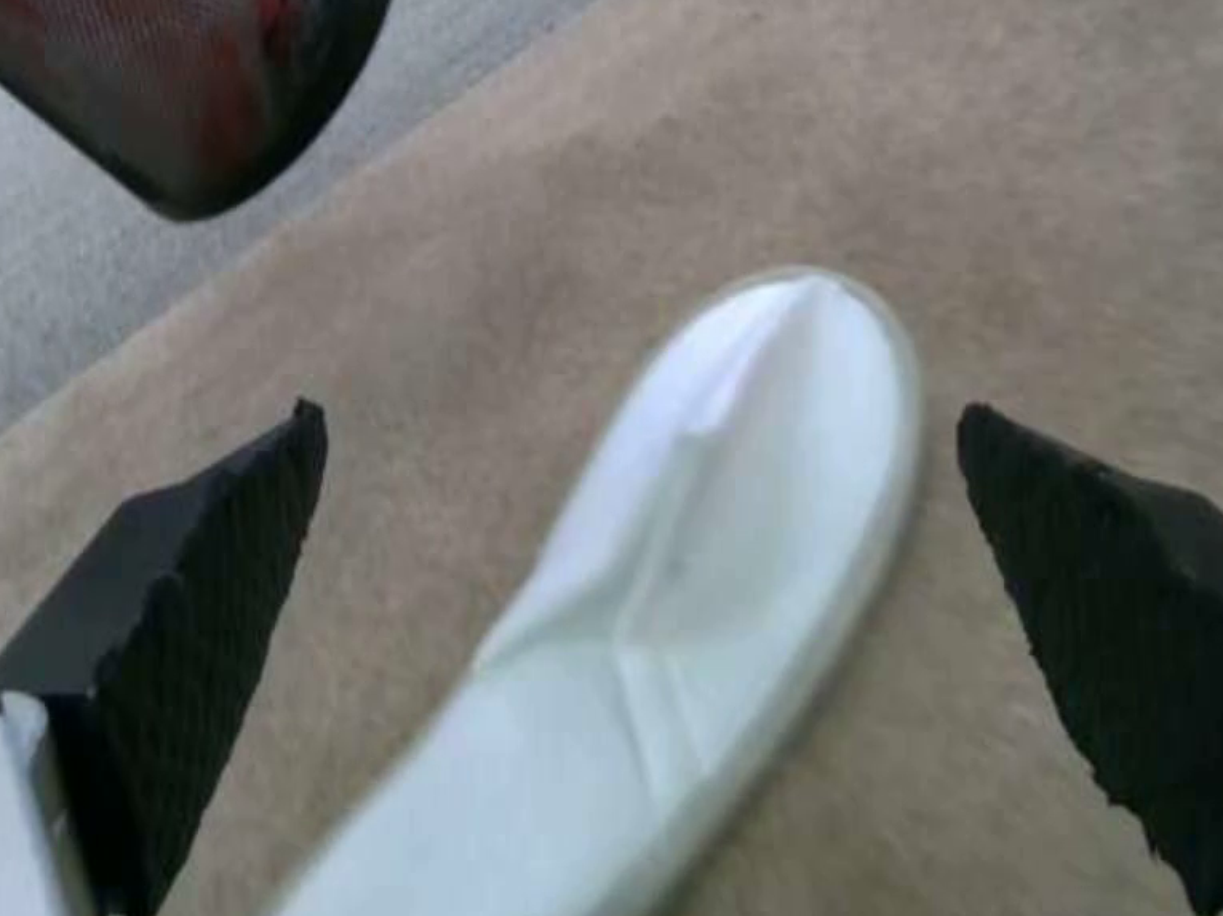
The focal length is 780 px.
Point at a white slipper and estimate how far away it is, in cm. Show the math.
Pixel: (702, 584)
Edges: (510, 606), (751, 775)
Size in pixels = √((751 - 510)² + (775 - 606)²) = 294 px
True size ≈ 8.3 cm
Depth = focal length × true size / size in pixels = 780 × 8.3 / 294 = 22.0 cm
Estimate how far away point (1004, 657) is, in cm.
20.8
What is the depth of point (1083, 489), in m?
0.095
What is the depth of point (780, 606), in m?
0.213
